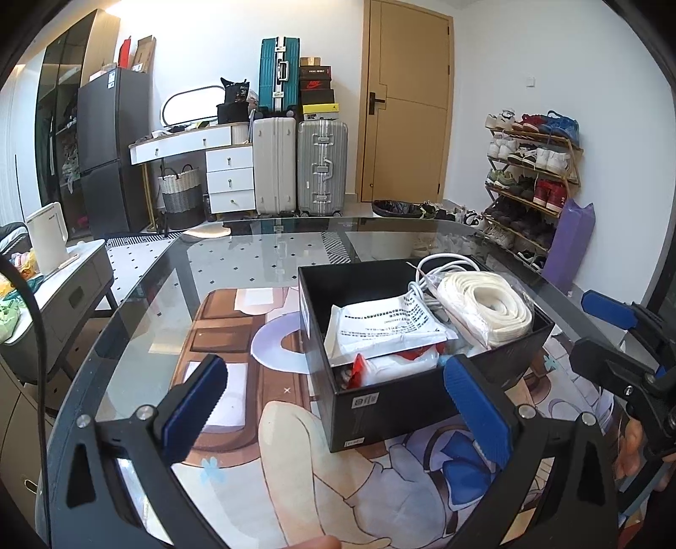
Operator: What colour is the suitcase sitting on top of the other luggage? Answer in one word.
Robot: Teal
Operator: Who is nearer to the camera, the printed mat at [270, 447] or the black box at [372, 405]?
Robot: The black box.
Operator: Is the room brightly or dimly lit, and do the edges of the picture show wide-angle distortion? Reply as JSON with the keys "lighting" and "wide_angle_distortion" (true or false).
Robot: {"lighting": "bright", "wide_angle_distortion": true}
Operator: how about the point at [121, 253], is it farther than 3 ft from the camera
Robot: Yes.
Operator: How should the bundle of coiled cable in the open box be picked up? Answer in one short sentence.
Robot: Grip the whole coil firmly around its bundle and lift it straight up so loose loops don't snag.
